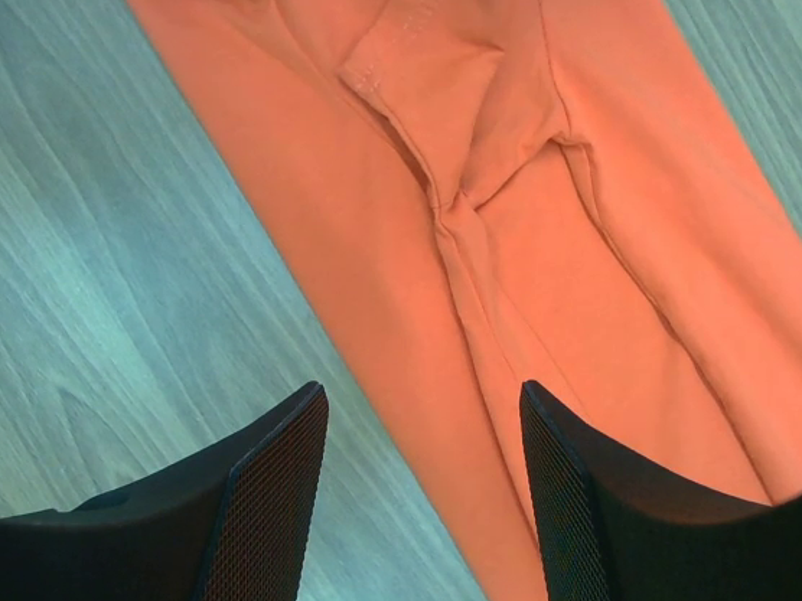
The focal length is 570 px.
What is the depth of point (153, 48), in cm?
25.8
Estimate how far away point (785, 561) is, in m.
0.040
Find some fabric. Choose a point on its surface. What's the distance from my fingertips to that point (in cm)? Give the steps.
Where the fingertips would meet: at (421, 395), depth ≈ 14.9 cm
Fabric: at (504, 183), depth ≈ 27.3 cm
Forward = object depth - fingertip depth = 27.3 - 14.9 = 12.4 cm
Right of the fingertips ≈ 3.5 cm
Down from the fingertips ≈ -8.5 cm
Total distance = √(forward² + right² + down²) = √(12.4² + 3.5² + (-8.5)²) = 15.4 cm
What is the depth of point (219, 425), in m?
0.259
